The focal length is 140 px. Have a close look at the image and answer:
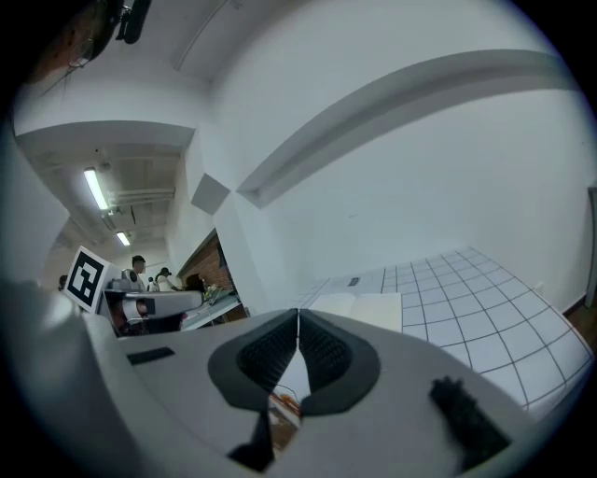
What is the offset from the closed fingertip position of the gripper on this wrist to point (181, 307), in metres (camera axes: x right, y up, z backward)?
(-0.150, -0.039, -0.036)

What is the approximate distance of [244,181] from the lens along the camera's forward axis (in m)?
0.788

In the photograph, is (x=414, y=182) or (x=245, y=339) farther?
(x=414, y=182)

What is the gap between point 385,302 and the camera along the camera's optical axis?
34.3 cm

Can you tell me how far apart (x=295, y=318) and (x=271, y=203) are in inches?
34.17

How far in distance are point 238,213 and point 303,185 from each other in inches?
17.10

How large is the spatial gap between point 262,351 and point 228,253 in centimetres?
107.4

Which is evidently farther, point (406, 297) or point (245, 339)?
point (406, 297)

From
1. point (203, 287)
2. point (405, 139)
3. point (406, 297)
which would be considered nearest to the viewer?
point (406, 297)

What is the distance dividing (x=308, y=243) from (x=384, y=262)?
0.415m

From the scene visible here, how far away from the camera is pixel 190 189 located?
91.0 cm

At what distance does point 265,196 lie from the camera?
3.021ft

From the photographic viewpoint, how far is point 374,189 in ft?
1.817

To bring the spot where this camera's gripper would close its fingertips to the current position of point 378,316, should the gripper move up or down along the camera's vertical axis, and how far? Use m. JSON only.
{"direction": "down", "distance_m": 0.144}

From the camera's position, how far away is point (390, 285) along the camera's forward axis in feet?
1.419

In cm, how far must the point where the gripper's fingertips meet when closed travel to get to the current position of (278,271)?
85.5

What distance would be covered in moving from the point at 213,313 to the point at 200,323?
5.05 inches

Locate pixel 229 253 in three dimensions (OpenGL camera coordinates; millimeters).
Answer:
(-534, -113, -990)

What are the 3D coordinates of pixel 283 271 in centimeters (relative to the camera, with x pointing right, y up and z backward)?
(-11.8, -22.8, -96.2)

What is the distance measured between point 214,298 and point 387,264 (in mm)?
1456

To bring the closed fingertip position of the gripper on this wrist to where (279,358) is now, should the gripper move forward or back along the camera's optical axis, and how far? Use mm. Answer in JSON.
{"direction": "back", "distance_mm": 27}

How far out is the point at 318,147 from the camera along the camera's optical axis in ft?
2.121

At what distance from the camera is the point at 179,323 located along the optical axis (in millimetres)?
150

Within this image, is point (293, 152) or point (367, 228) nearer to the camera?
point (367, 228)

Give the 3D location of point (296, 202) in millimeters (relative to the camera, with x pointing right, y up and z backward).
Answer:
(-22, 209, -792)

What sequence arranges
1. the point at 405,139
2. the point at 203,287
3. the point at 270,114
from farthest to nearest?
1. the point at 203,287
2. the point at 270,114
3. the point at 405,139

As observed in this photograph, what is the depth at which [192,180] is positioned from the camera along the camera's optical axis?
86.2cm
